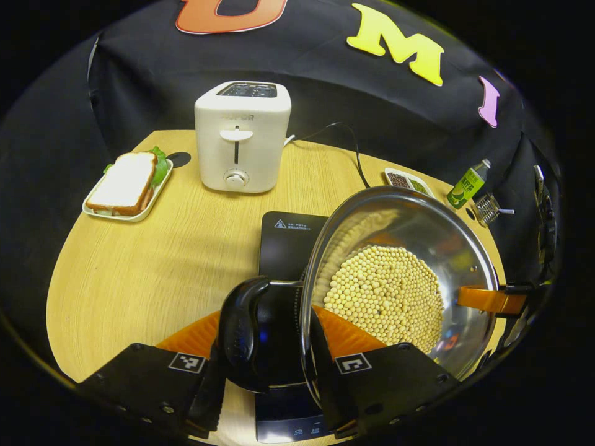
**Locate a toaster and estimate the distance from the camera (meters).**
(242, 136), 0.208 m

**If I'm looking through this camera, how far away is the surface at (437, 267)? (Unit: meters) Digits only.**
0.219

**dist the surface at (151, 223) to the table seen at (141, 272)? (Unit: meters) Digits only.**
0.082

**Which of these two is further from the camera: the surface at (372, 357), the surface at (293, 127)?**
surface at (293, 127)

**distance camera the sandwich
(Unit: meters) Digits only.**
0.201

